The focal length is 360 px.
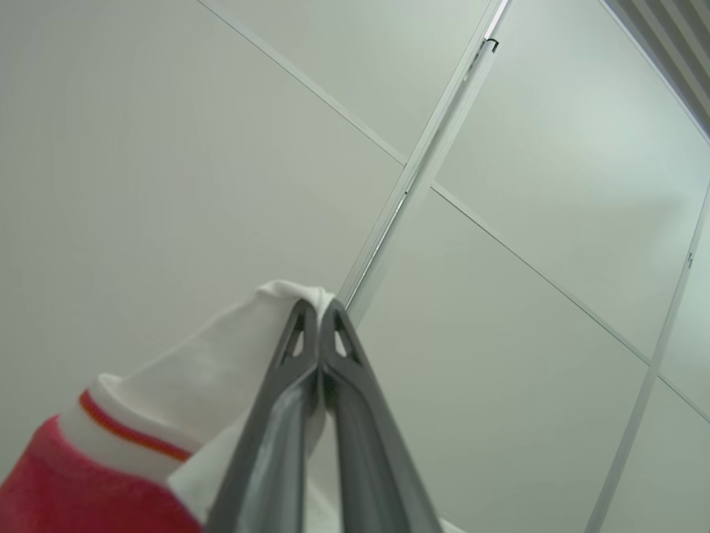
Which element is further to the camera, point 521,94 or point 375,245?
point 521,94

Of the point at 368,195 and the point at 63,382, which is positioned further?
the point at 368,195

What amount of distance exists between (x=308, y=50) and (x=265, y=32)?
0.066 metres

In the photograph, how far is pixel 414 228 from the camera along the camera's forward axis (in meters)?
0.590

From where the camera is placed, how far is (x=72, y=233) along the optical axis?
400 mm

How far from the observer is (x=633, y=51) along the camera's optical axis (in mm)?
784

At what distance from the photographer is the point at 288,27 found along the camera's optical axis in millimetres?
531

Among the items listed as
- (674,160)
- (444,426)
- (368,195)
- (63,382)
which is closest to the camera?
(63,382)

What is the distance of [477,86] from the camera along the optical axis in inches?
25.00

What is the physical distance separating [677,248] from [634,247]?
148 millimetres

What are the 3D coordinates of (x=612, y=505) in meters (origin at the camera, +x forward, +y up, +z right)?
(0.737, -0.488, 0.528)

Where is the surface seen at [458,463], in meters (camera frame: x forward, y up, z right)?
(0.617, -0.338, 0.178)

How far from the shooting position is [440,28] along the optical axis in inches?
23.97

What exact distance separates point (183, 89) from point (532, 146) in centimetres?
56.1

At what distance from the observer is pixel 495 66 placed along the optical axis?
64.3 centimetres

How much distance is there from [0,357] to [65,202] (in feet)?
0.636

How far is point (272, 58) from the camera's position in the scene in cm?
50.4

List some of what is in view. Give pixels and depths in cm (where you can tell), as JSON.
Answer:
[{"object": "pale wall", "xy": [74, 147], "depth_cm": 40.4}, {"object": "white sleeve", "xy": [215, 377]}]
